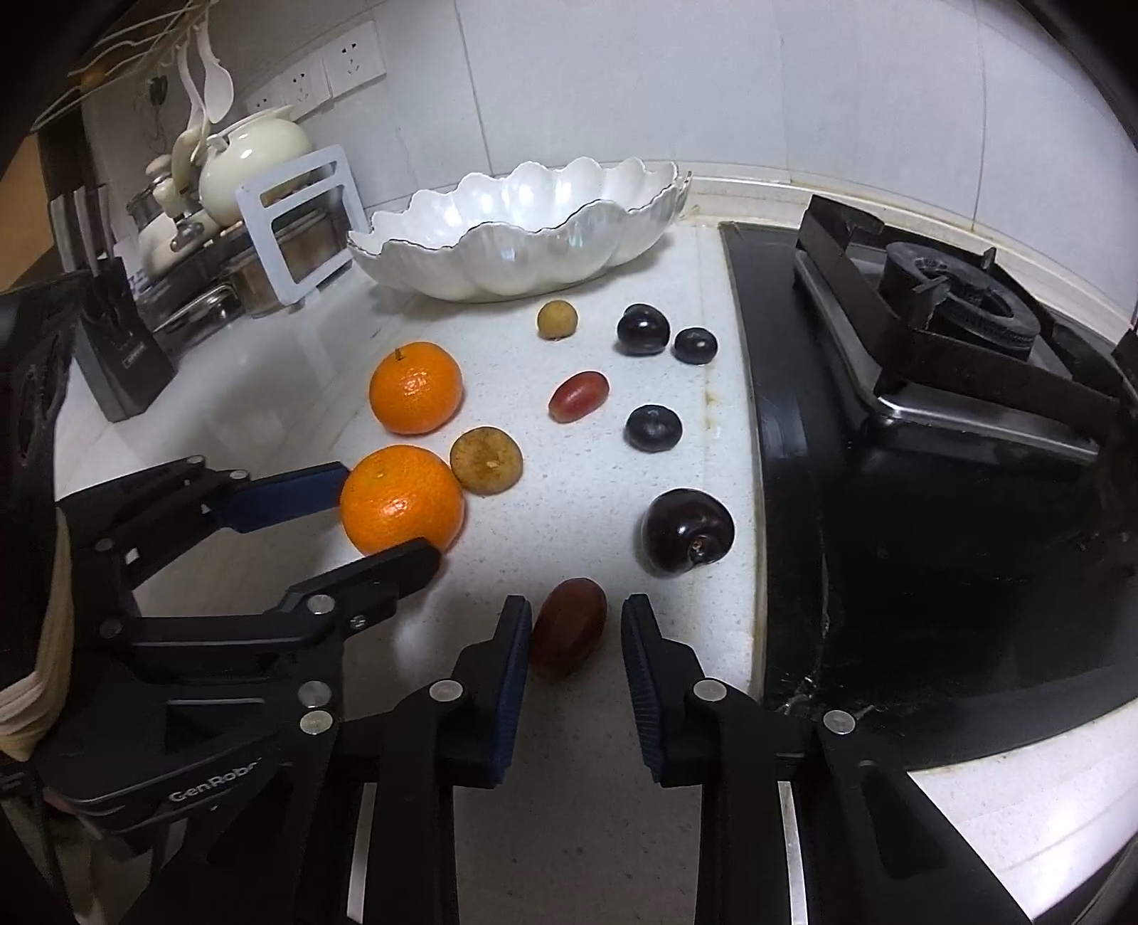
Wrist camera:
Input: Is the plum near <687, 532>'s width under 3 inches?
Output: yes
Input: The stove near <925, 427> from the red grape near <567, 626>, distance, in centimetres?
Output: 18.6 centimetres or so.
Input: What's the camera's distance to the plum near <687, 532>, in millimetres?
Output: Roughly 126 millimetres from the viewpoint.
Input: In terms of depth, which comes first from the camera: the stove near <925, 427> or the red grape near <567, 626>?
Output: Should be the red grape.
